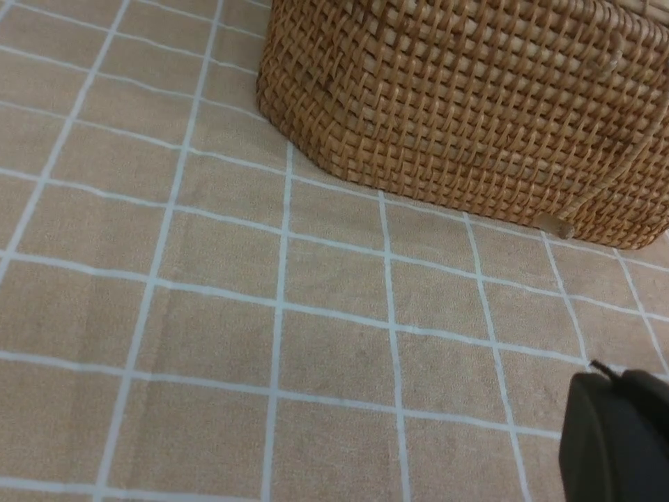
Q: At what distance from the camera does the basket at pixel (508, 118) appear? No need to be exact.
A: 0.28 metres.
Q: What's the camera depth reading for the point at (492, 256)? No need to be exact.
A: 0.32 metres.
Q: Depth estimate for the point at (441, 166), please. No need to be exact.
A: 0.31 metres.
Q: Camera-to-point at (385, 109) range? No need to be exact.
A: 0.28 metres.
